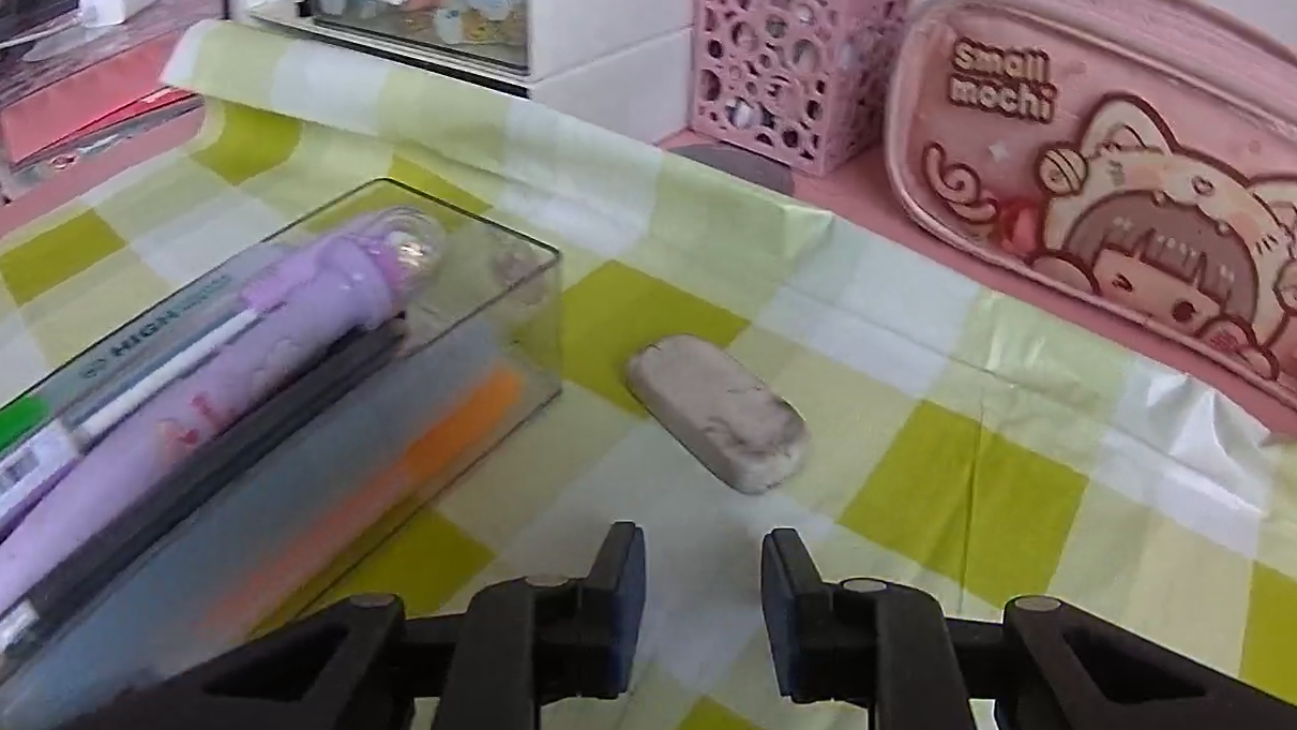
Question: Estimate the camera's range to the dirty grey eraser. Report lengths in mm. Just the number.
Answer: 195

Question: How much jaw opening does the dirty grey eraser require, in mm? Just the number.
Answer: 27

